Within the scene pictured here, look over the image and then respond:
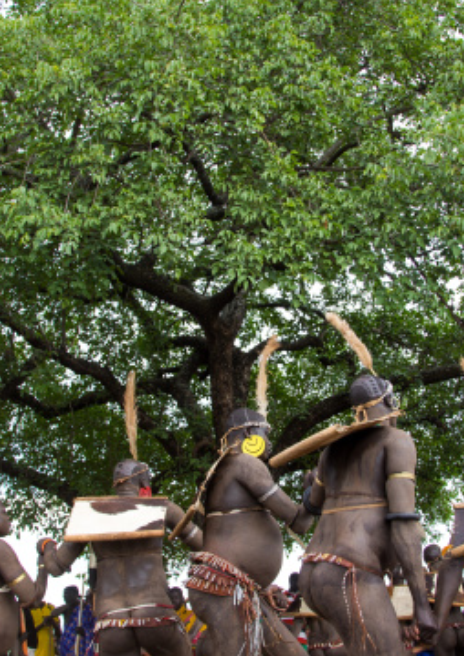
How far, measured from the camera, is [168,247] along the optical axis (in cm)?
1208

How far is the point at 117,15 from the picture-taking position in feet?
45.4

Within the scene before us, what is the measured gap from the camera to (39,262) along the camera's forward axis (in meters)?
13.3

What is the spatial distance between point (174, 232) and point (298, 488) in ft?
24.0

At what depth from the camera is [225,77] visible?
1352cm

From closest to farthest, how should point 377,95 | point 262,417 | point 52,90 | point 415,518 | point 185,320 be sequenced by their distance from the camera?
point 415,518 → point 262,417 → point 52,90 → point 377,95 → point 185,320

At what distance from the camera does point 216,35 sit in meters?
13.1

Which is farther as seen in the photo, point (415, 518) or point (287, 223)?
point (287, 223)

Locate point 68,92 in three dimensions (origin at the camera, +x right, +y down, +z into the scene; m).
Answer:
(-1.95, -2.80, 12.72)

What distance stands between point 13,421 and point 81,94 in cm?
823

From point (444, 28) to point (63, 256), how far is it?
21.9ft

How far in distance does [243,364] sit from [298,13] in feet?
16.8

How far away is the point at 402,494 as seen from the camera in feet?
16.7

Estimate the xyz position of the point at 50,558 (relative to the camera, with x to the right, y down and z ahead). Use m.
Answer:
(-1.12, 1.42, 6.48)

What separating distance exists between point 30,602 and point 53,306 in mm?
9010

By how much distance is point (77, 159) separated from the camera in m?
12.4

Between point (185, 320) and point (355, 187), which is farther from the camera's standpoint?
point (185, 320)

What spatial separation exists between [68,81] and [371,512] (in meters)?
8.72

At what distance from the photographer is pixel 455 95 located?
46.0 feet

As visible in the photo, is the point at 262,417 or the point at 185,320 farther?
the point at 185,320

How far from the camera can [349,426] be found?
5.21 m

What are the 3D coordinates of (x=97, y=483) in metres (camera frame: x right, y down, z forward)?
(-2.24, 2.59, 17.53)

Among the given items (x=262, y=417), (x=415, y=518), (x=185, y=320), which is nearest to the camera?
(x=415, y=518)
